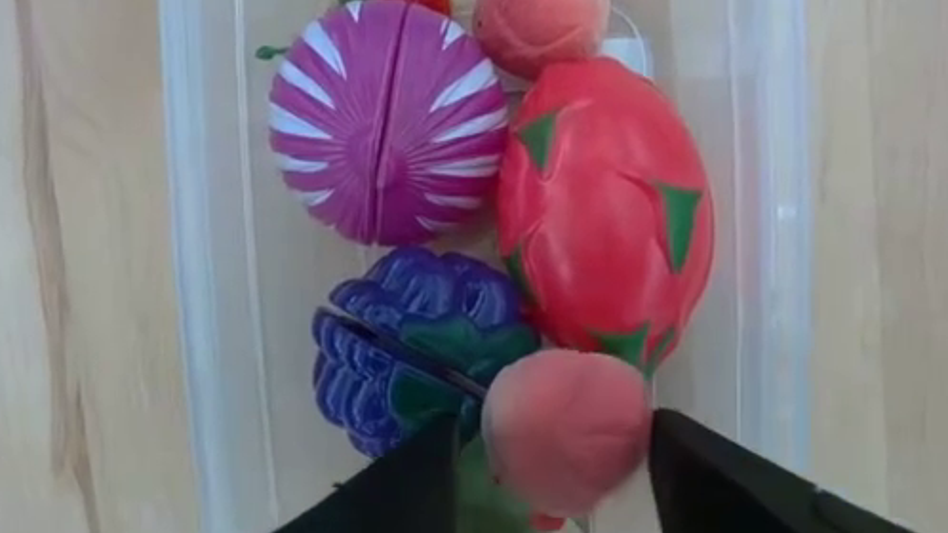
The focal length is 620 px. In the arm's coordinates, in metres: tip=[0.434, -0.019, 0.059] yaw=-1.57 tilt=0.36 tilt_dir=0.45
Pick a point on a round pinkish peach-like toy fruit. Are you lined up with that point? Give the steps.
Round pinkish peach-like toy fruit: at (564, 427)
Spot straight below the gripper: (553, 435)
Offset right in the picture ≈ 0.003 m
Offset up in the picture ≈ 0.004 m
Picture right, in the arm's axes = (cos(yaw), sin(yaw)) = (cos(-1.57), sin(-1.57)) = (0.001, -1.000)
Picture up, in the arm's axes = (-sin(yaw), cos(yaw)) = (1.000, 0.001)
Move = offset right × picture right + offset up × picture up = 0.003 × (0.001, -1.000) + 0.004 × (1.000, 0.001) = (0.004, -0.003) m
Goal = tip + move = (0.434, -0.019) + (0.004, -0.003) = (0.438, -0.022) m
Distance to move = √(0.004² + (-0.003)²) = 0.005 m
Lined up (within 0.02 m)? 0.005 < 0.02, so yes
